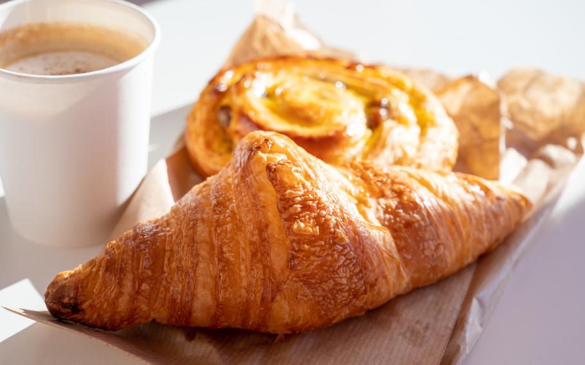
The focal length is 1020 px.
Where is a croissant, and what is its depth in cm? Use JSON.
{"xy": [288, 243], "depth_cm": 33.0}
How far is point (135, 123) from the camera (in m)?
0.371
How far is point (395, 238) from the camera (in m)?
0.356
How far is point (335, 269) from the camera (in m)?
0.333
